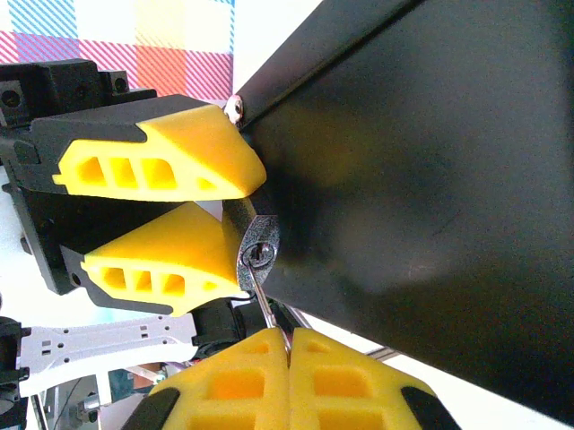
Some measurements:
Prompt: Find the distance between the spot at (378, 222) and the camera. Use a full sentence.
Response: In this image, the depth of the spot at (378, 222) is roughly 8.0 centimeters.

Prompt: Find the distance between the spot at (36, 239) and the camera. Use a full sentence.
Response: In this image, the depth of the spot at (36, 239) is roughly 13.3 centimeters.

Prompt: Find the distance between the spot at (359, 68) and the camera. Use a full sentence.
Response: In this image, the depth of the spot at (359, 68) is roughly 7.7 centimeters.

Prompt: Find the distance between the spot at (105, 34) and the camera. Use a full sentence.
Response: In this image, the depth of the spot at (105, 34) is roughly 59.3 centimeters.

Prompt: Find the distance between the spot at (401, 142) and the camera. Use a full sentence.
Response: In this image, the depth of the spot at (401, 142) is roughly 7.0 centimeters.

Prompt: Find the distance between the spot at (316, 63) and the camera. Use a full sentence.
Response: In this image, the depth of the spot at (316, 63) is roughly 9.1 centimeters.

